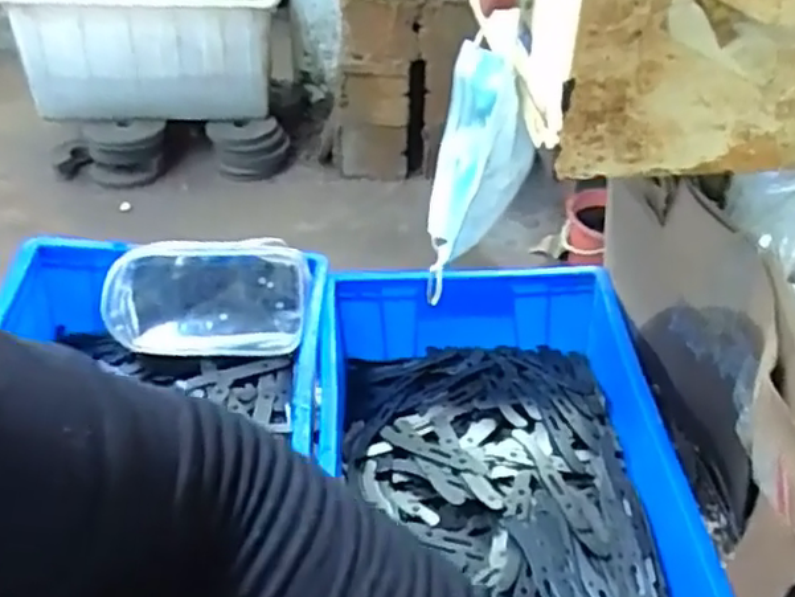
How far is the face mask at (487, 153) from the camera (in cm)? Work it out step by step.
Opposite edges: (482, 35), (433, 305)
True size ≈ 21.3 cm
Size in the image = √((482 - 433)² + (305 - 35)²) = 274 px
Focal length ≈ 810 px
Distance from the camera = focal length · true size / size in the image = 810 · 21.3 / 274 = 63.0 cm
